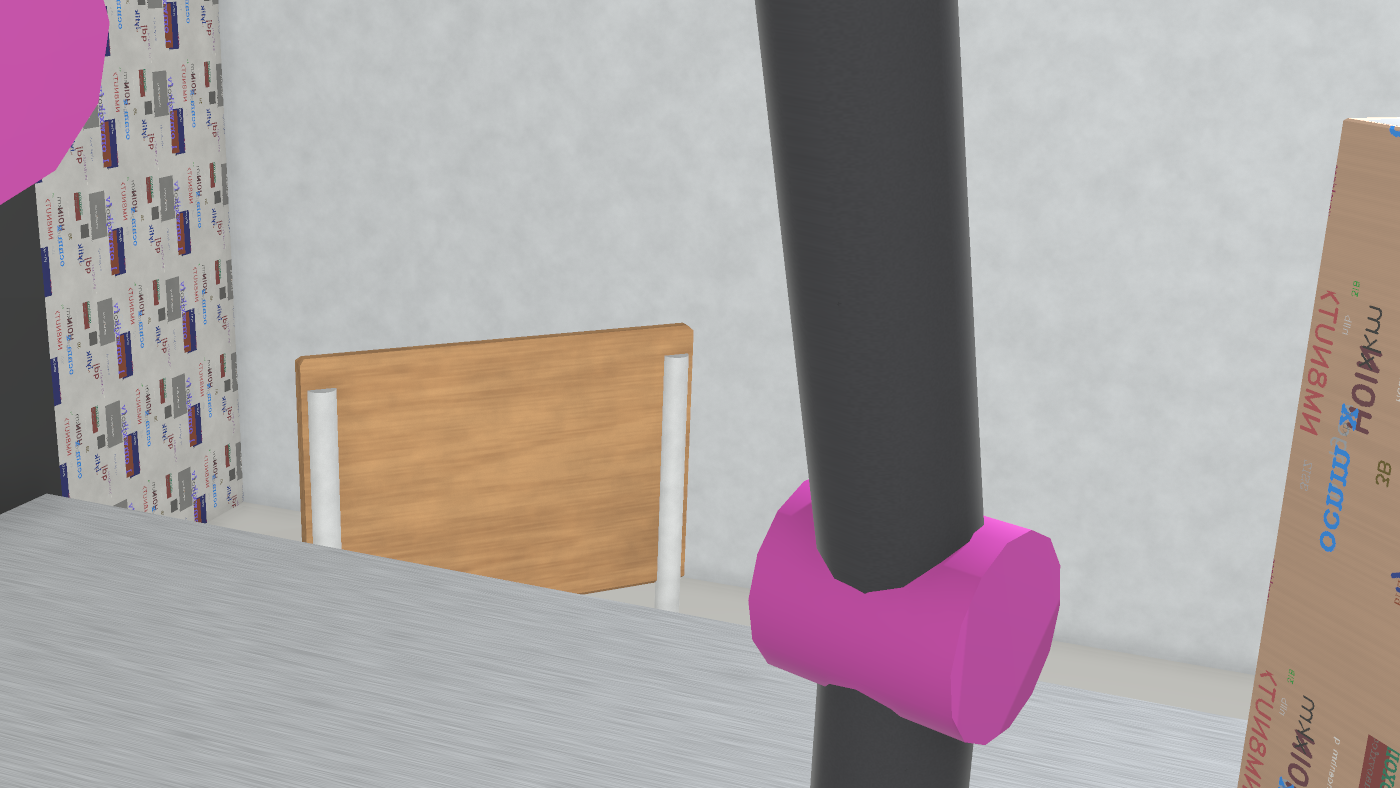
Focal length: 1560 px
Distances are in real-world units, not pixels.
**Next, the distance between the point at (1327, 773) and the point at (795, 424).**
roughly 246.0 cm

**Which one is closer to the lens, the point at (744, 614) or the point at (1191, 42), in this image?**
the point at (1191, 42)

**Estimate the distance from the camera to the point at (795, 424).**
roughly 296.1 cm

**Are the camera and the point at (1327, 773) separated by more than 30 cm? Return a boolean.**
true

